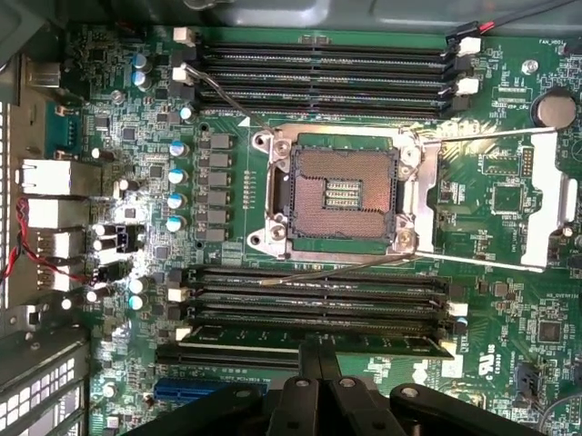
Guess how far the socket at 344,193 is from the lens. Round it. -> roughly 0.20 meters
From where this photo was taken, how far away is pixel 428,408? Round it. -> roughly 0.09 meters
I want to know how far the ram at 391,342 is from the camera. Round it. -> roughly 0.19 meters
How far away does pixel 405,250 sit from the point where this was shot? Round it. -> roughly 0.20 meters
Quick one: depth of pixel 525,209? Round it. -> roughly 0.20 meters
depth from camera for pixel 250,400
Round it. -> roughly 0.09 meters
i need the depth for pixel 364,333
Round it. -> roughly 0.20 meters
